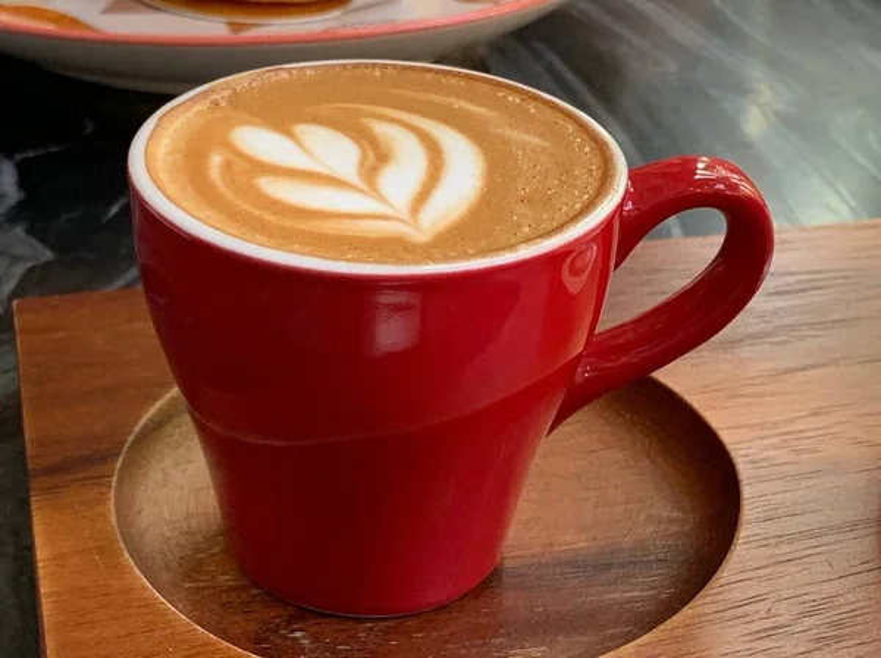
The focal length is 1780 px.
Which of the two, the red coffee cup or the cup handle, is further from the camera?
cup handle
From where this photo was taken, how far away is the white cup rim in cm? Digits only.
29
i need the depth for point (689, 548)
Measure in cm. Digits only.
36
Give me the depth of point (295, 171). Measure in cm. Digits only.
32
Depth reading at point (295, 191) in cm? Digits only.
32
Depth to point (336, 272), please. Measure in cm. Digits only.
29
